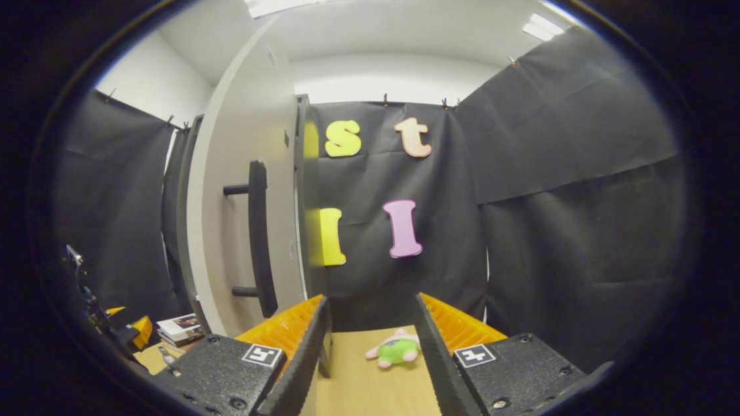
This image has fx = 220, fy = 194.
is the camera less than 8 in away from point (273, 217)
Nope
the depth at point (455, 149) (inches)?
41.9 in
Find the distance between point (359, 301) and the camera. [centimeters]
92.9 cm
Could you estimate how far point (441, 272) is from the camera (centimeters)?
96.5 cm
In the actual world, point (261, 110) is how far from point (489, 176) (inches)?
38.8 in
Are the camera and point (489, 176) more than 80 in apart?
Nope
